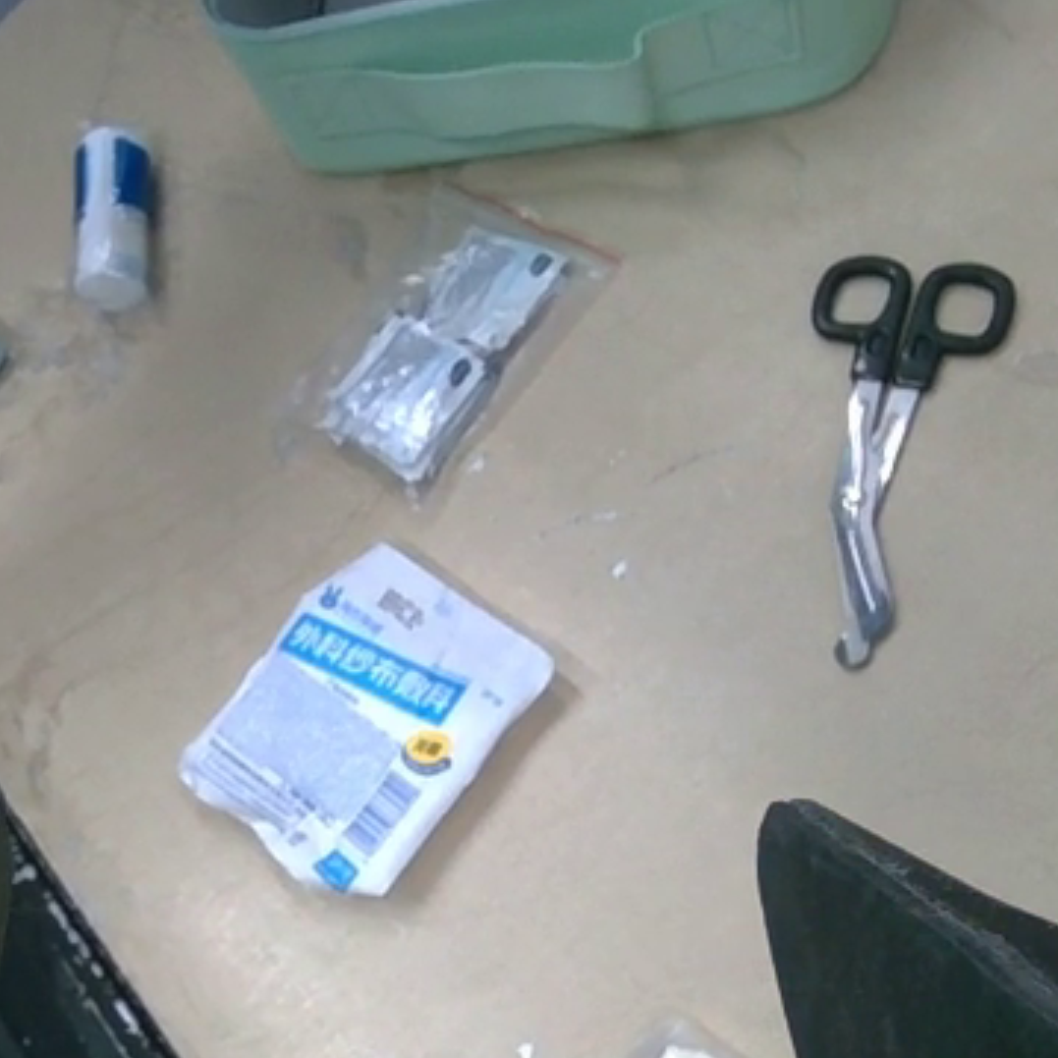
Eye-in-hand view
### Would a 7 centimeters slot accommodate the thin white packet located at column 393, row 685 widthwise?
No.

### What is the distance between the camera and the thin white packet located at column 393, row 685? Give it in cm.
It's about 44.5 centimeters away.

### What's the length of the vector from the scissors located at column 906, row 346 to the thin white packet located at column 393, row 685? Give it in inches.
Close to 8.1 inches.

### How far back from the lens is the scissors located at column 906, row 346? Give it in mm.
About 426 millimeters.

